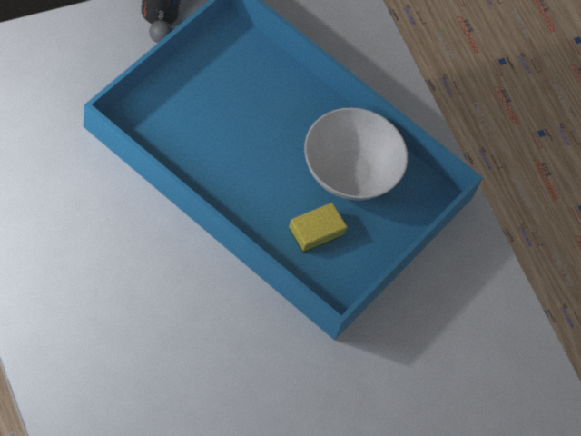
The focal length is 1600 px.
Given 6 m, is pixel (212, 118) nearer the camera than that? Yes or no?

yes

What's the range from the camera to the ball at (159, 30)?

~2.95 m

please estimate depth for the sponge at (317, 227)

~2.81 m

